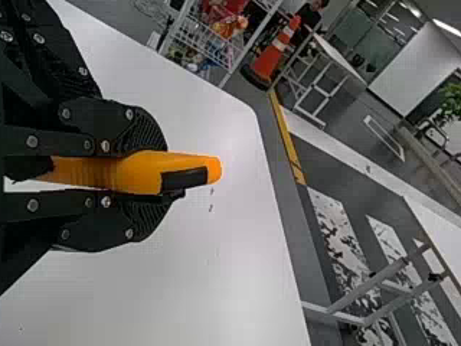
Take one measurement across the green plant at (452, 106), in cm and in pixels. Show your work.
Real span ≈ 80.3 cm
Endpoints: (448, 85), (456, 121)
Apparent span = √((456 − 448)² + (121 − 85)²) = 37 px
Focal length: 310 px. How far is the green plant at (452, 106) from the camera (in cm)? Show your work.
Depth = focal length × real span ÷ apparent span = 310 × 80.3 ÷ 37 = 672.8 cm
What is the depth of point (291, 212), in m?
2.064
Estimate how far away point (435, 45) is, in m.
6.556
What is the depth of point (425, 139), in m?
7.216
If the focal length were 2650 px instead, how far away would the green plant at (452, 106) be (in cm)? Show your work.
Depth = focal length × real span ÷ apparent span = 2650 × 80.3 ÷ 37 = 5751.2 cm
